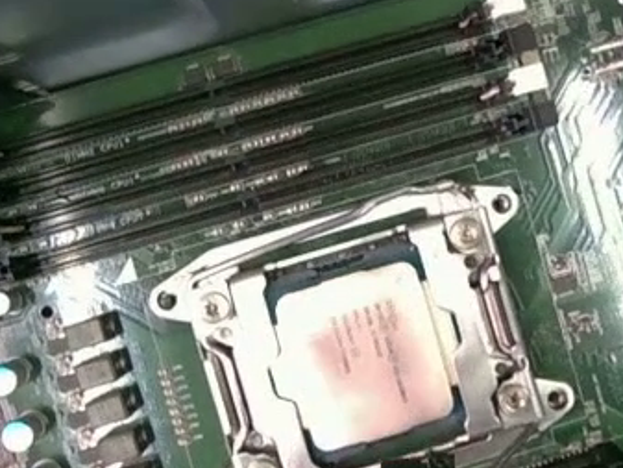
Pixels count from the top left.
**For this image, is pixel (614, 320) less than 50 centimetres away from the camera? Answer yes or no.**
yes

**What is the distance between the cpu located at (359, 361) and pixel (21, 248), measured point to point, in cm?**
9.4 centimetres

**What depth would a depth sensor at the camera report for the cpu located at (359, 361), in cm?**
19.3 centimetres

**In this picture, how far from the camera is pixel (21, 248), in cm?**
20.1 centimetres

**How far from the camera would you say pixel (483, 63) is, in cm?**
19.0 centimetres

